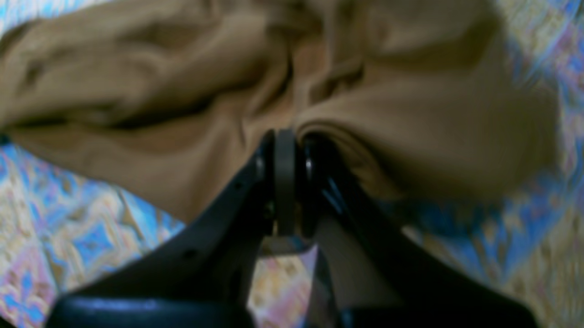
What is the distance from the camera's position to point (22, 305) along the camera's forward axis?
0.20 m

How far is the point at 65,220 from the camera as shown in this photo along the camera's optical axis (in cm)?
21.6

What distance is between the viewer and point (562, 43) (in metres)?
0.21

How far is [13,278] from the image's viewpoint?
20.6 centimetres

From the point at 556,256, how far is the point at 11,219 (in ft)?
1.44

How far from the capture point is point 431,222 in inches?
6.62

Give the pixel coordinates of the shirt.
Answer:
(159, 91)

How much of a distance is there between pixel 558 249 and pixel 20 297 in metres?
0.41

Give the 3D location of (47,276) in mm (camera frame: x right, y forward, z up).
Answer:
(-202, 203, -93)

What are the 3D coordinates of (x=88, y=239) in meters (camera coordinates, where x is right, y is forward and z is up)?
(-0.171, 0.209, -0.063)

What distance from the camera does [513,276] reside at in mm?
166

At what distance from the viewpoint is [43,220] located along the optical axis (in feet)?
0.72

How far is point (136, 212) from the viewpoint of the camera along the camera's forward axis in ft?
0.69

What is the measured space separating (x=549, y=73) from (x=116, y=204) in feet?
1.25

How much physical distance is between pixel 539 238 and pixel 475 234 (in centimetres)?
4.8
